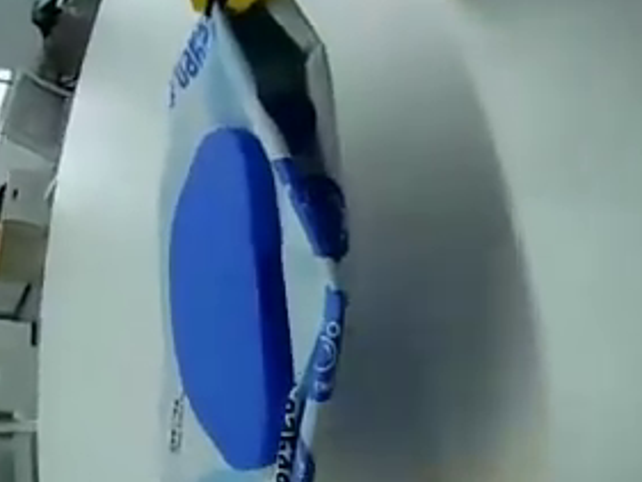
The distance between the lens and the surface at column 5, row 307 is 112 inches.
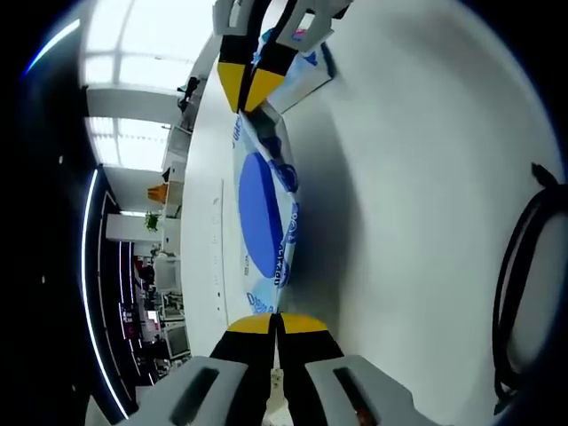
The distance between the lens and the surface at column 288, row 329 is 3 inches.
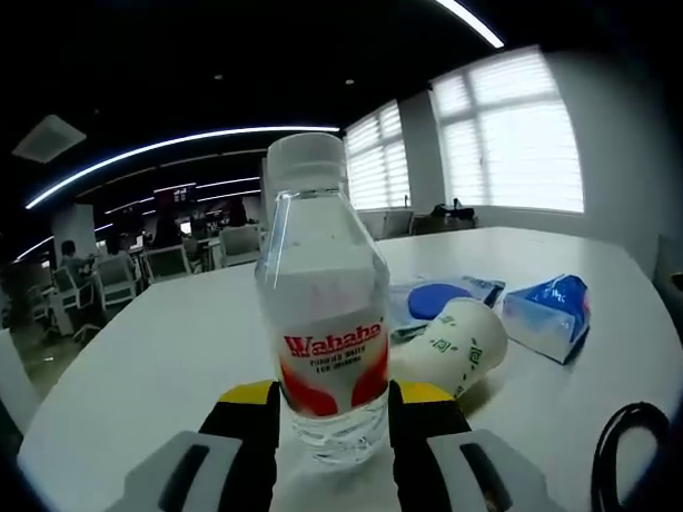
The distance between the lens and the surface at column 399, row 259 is 27 inches.
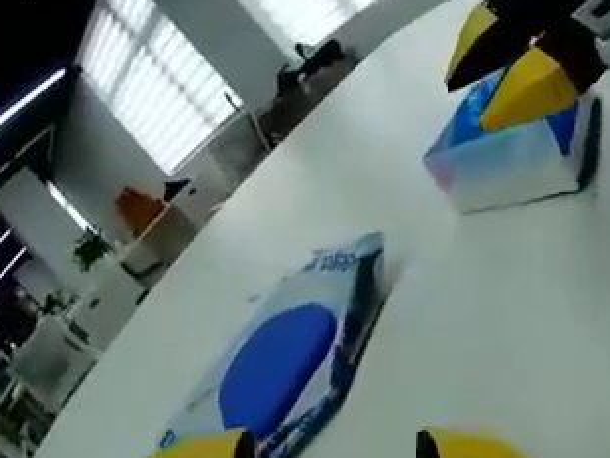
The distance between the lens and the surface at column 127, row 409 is 18 inches.
